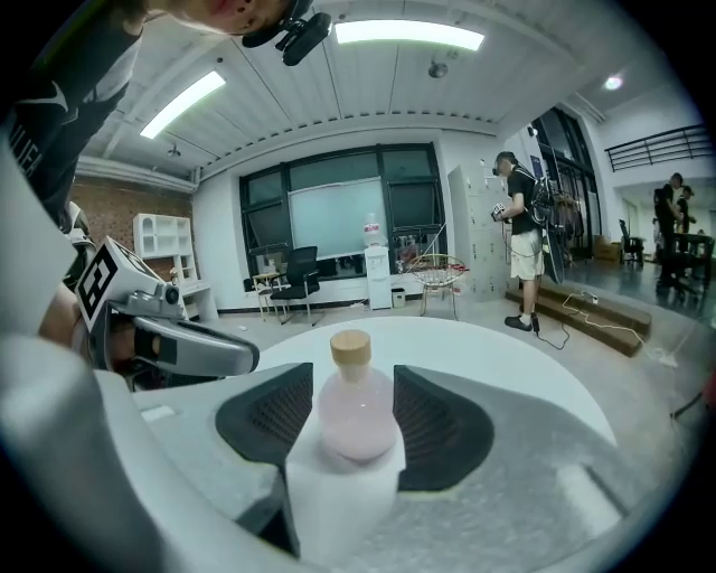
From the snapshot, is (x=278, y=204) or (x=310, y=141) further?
(x=278, y=204)

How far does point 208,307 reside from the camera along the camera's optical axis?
263.9 centimetres

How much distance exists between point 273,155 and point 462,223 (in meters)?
3.194

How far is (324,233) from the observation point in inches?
112.91

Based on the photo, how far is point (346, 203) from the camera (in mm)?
2740

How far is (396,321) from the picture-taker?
39.6 centimetres

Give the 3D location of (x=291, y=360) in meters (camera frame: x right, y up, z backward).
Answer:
(-0.124, -0.155, -0.305)

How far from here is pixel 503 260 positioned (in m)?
1.921

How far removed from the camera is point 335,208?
9.093 ft

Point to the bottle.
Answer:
(355, 423)

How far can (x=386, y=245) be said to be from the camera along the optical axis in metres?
2.312

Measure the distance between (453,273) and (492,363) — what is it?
7.103 ft

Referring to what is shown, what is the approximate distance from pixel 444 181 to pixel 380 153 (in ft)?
3.873

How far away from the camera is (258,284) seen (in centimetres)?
275.4

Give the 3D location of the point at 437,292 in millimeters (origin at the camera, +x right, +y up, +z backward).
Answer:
(1243, -159, -2368)

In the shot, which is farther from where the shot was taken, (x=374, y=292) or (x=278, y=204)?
(x=278, y=204)

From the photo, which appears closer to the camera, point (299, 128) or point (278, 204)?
point (299, 128)

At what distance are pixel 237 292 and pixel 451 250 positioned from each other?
12.512ft

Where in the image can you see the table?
(503, 370)
